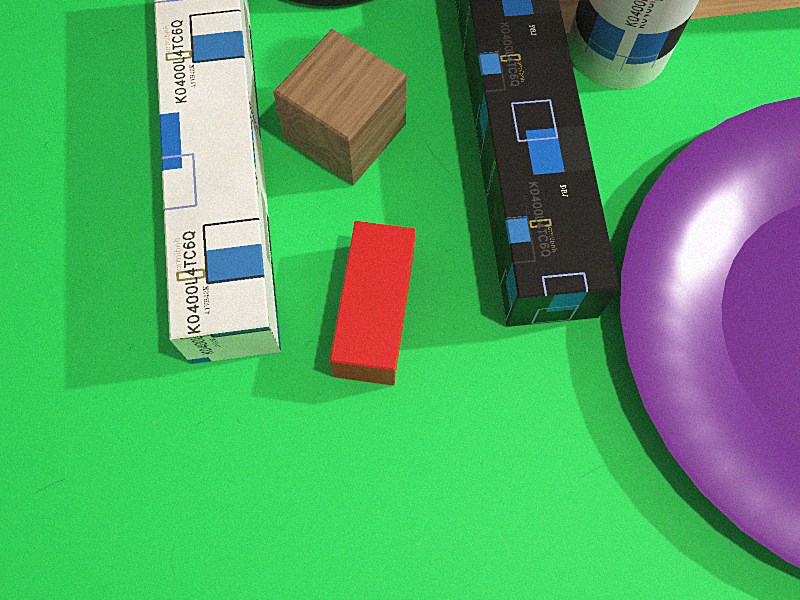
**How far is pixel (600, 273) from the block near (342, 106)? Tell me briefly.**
Around 5.3 inches, point to point.

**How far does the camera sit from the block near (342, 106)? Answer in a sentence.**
It's 14.1 inches away.

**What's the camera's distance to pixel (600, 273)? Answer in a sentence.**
That's 13.2 inches.

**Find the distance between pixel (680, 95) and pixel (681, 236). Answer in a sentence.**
I get 3.4 inches.

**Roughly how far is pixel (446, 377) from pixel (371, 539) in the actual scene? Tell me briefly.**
3.0 inches or so.

